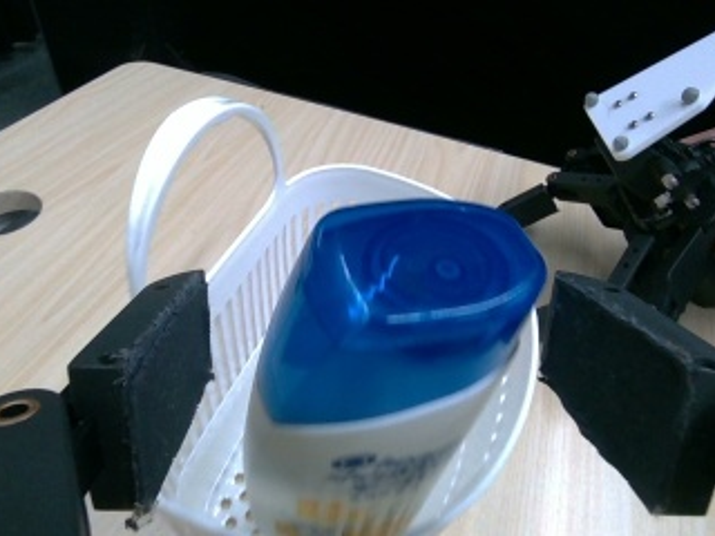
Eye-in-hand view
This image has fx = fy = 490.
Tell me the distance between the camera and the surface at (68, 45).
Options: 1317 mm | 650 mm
1317 mm
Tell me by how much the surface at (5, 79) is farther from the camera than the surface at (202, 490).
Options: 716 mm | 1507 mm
1507 mm
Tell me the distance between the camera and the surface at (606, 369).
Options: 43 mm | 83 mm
83 mm
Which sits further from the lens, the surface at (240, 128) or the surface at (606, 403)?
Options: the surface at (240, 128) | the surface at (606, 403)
the surface at (240, 128)
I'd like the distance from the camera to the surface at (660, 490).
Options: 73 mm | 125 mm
73 mm
